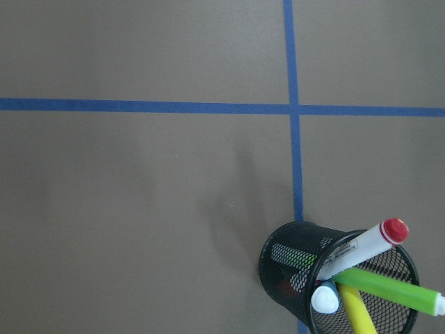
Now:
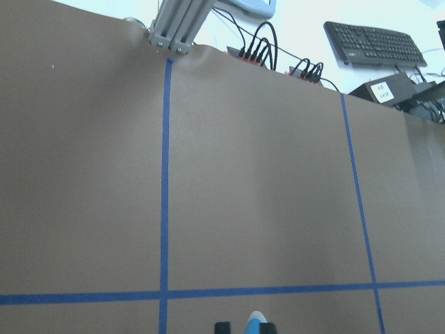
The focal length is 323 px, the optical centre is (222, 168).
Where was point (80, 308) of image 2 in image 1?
[197, 122]
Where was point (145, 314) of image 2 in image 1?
[274, 133]
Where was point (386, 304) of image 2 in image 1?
out of view
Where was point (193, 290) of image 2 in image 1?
[330, 108]
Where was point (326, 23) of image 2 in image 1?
out of view
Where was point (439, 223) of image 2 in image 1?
out of view
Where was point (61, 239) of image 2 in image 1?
[162, 38]
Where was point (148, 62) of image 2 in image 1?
out of view
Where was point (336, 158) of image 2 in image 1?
out of view
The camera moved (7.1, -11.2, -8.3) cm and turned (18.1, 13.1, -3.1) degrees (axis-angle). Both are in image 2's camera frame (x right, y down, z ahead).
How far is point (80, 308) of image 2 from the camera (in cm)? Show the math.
Match in image 1: (197, 122)
Lens distortion: small
Without the rotation = (197, 122) rotated by (-18.1, -13.1, 3.1) degrees = (119, 222)
Shift in y = 222 - 308 = -86 px
Pixels from centre = 222 - 168 = 54 px
Depth = (focal length * move down - pixels from centre * move ahead) / shift = (323 * (-11.2) - 54 * (-8.3)) / (-86) = (-3617.6 - (-448.2)) / (-86) = -3169.4 / (-86) = 36.9 cm
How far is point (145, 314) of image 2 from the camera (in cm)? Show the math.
Match in image 1: (274, 133)
Lens distortion: small
Without the rotation = (274, 133) rotated by (-18.1, -13.1, 3.1) degrees = (198, 237)
Shift in y = 237 - 314 = -77 px
Pixels from centre = 237 - 168 = 69 px
Depth = (focal length * move down - pixels from centre * move ahead) / shift = (323 * (-11.2) - 69 * (-8.3)) / (-77) = (-3617.6 - (-572.7)) / (-77) = -3044.9 / (-77) = 39.5 cm
